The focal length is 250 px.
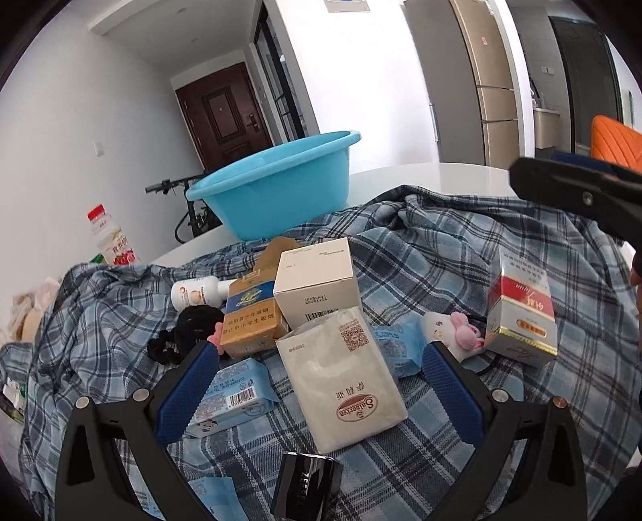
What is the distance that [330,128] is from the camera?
140.5cm

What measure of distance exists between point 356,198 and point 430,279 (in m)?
0.253

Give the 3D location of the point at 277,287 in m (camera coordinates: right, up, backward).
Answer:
(-0.032, -0.012, -0.177)

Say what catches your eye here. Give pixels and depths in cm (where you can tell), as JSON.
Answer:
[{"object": "beige paper packet", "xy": [341, 376], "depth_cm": 12.7}, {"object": "white lotion bottle", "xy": [196, 291], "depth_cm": 25.1}, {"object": "white box", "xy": [316, 281], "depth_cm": 17.1}, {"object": "black case", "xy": [306, 487]}, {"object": "gold-blue carton", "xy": [249, 316], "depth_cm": 18.5}, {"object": "blue tissue pack", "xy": [230, 397], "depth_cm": 15.1}]

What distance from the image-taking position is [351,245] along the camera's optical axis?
254mm

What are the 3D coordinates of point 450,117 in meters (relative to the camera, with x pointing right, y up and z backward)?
(0.938, 1.112, -1.344)

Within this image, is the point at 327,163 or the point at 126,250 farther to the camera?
the point at 126,250

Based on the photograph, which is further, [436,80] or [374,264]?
[436,80]

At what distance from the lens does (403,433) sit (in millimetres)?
121

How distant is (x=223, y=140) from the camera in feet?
11.118

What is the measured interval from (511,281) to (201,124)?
14.243 ft

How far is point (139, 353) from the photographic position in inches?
8.43

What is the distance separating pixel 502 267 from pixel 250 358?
20.8 cm

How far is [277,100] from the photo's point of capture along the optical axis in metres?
2.436

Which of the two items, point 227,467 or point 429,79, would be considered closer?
point 227,467

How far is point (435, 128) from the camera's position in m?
1.549

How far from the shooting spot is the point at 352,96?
131.4 cm

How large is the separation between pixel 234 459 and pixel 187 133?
4.195 m
